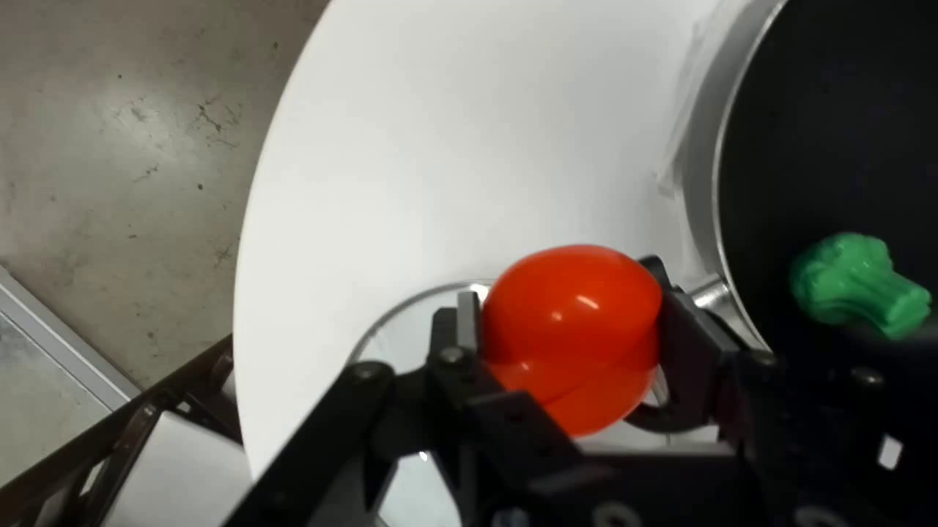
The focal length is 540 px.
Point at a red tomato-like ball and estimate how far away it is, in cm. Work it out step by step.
Location: (571, 329)
Opposite edges: (503, 274), (649, 384)
Size in the image = √((649 - 503)² + (384 - 274)²) = 183 px
True size ≈ 5.3 cm
Distance = focal length · true size / size in the image = 540 · 5.3 / 183 = 15.6 cm
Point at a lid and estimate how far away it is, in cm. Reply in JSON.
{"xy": [399, 329], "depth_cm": 39.6}
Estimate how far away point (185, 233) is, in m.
1.271
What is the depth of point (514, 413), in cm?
9.8
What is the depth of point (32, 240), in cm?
135.5
